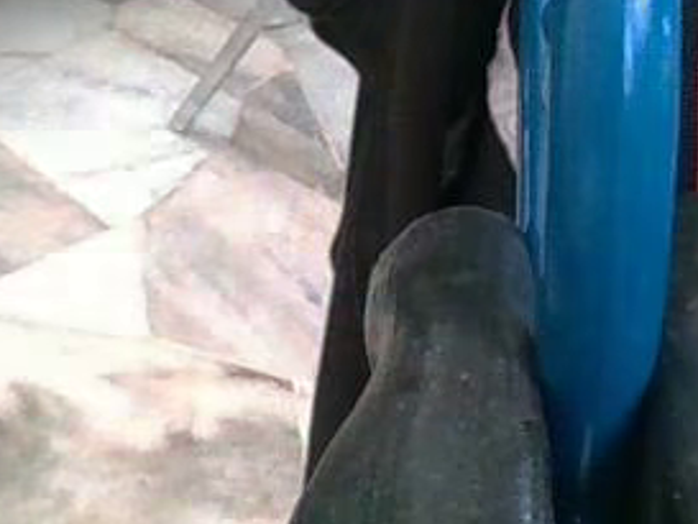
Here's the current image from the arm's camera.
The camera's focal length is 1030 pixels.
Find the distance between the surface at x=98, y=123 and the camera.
In this image, the depth of the surface at x=98, y=123 is roughly 129.8 centimeters.
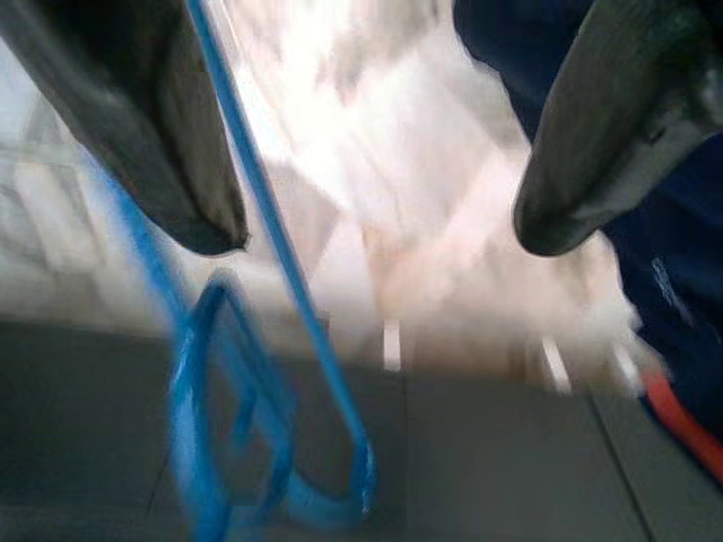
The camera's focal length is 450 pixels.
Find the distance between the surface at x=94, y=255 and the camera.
In this image, the depth of the surface at x=94, y=255 is roughly 101.0 centimeters.
